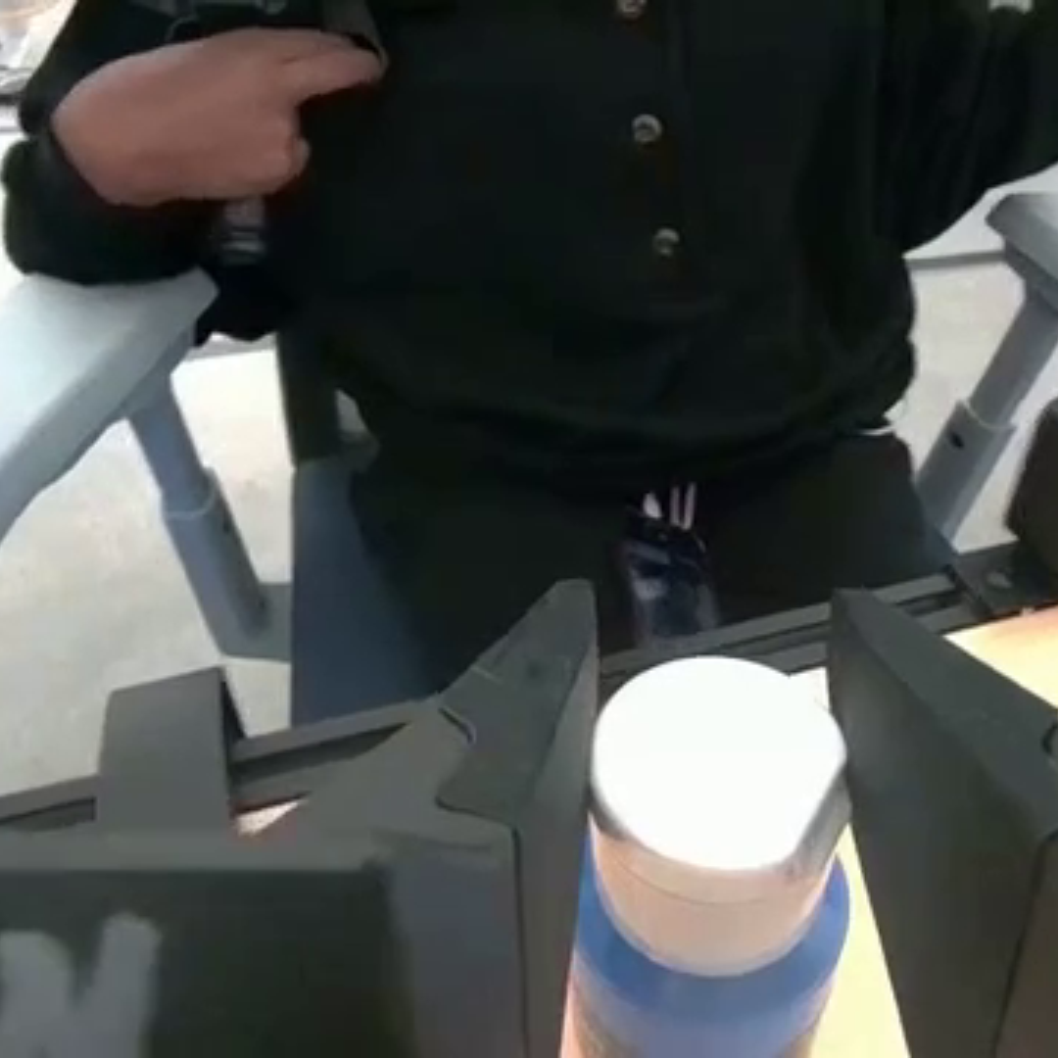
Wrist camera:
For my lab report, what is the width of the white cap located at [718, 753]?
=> Maybe 1.0 in.
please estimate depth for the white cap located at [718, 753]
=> The white cap located at [718, 753] sits about 3.8 in away.
